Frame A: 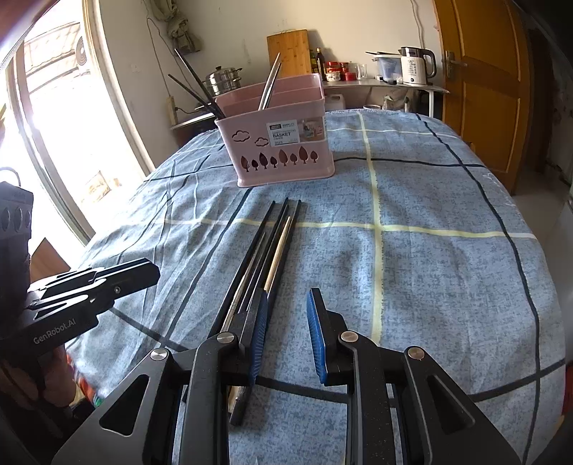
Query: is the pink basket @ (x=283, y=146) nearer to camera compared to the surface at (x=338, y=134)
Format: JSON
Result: {"value": true}
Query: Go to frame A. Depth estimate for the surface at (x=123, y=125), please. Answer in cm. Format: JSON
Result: {"value_cm": 102.3}
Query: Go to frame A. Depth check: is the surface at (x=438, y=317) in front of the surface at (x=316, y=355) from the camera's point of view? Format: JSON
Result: {"value": false}
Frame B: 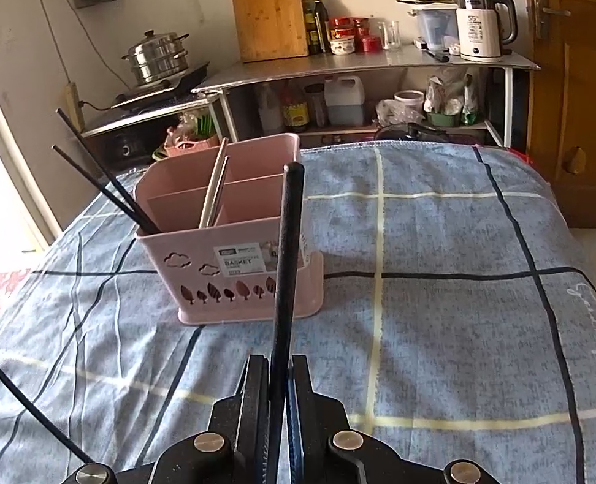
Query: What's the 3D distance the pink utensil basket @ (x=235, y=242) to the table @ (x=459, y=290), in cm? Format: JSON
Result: {"value_cm": 20.8}
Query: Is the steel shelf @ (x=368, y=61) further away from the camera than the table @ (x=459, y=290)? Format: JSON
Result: {"value": true}
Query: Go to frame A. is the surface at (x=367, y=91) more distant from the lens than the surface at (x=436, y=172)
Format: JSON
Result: {"value": true}
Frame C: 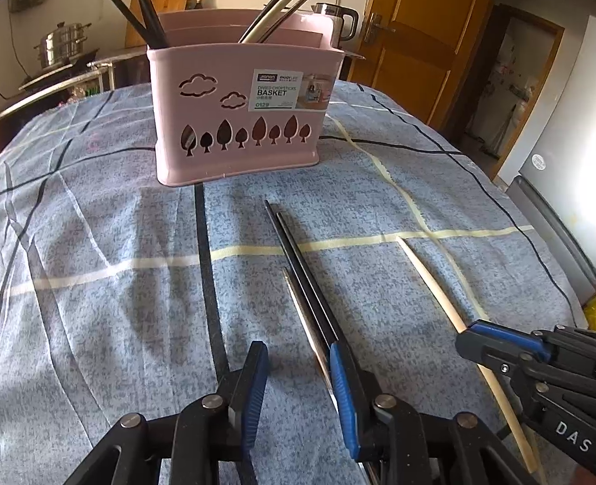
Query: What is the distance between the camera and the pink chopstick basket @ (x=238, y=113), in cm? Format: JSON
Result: {"value_cm": 18.6}
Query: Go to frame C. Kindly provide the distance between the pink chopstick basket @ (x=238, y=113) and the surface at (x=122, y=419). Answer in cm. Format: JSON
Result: {"value_cm": 19.7}
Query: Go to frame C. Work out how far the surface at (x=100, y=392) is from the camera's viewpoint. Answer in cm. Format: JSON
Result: {"value_cm": 9.0}
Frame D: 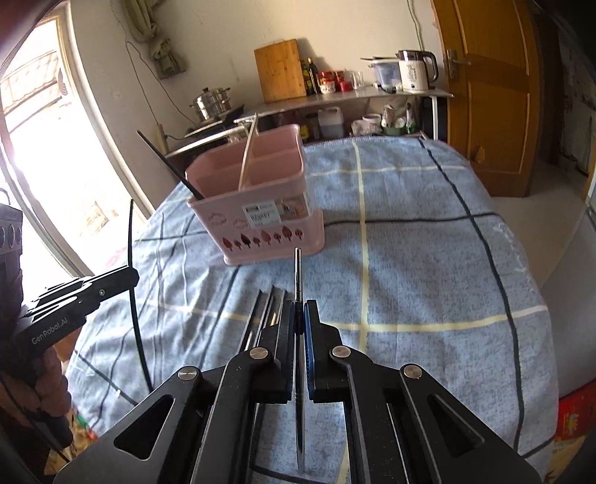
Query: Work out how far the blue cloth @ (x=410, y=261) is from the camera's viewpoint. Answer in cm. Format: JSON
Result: {"value_cm": 23.9}
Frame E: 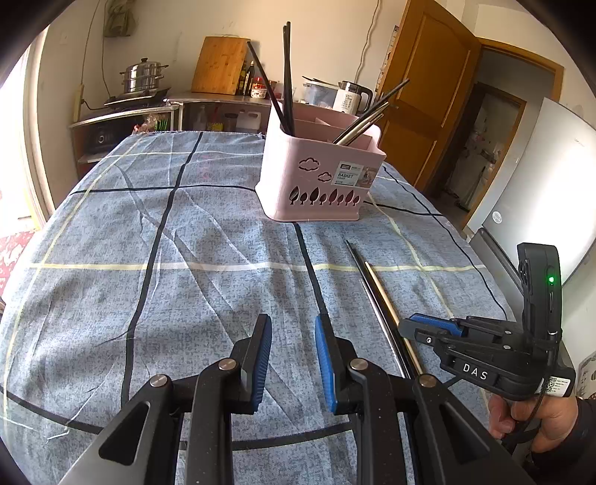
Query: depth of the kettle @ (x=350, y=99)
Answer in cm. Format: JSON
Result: {"value_cm": 103.2}
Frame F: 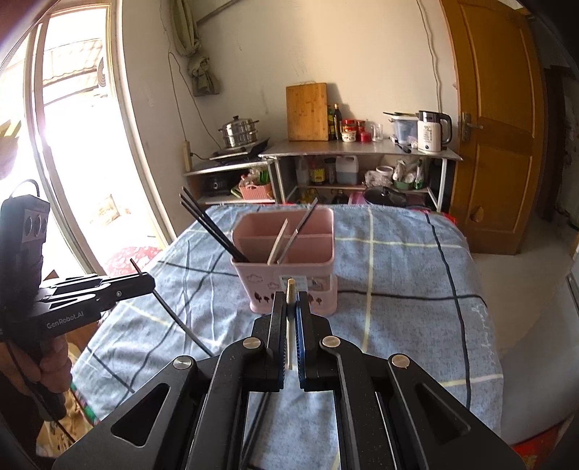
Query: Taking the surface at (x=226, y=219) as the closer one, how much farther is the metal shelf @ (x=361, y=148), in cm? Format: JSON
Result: {"value_cm": 49.7}
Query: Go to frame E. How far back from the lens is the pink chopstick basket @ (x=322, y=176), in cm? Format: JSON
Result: {"value_cm": 26.3}
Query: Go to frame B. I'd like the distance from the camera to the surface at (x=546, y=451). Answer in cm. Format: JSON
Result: {"value_cm": 19.0}
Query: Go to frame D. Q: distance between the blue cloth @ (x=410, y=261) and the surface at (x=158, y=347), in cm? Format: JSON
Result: {"value_cm": 33.4}
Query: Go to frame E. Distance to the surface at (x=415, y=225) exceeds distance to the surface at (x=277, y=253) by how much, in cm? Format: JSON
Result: {"value_cm": 13.2}
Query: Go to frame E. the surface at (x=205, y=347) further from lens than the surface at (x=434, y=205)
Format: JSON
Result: {"value": false}
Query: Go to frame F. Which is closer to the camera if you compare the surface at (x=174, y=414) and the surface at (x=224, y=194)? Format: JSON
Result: {"value": "surface at (x=174, y=414)"}
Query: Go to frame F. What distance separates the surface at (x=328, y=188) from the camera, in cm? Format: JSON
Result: {"value_cm": 159.1}
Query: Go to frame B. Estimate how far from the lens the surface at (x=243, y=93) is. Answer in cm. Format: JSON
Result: {"value_cm": 147.0}
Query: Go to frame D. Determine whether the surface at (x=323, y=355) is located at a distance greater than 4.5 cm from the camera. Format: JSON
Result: {"value": true}
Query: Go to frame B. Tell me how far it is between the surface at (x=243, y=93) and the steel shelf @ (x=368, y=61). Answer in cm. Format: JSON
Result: {"value_cm": 53.8}
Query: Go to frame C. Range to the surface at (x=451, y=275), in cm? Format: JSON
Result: {"value_cm": 17.7}
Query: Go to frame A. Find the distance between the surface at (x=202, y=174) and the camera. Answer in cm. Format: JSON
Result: {"value_cm": 38.5}
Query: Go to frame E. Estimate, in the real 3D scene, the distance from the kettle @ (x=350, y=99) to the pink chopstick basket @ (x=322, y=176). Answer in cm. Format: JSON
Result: {"value_cm": 115.2}
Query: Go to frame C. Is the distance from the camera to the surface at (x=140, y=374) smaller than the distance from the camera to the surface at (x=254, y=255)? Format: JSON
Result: {"value": true}
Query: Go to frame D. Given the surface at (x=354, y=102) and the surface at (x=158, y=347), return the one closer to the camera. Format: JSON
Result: {"value": "surface at (x=158, y=347)"}
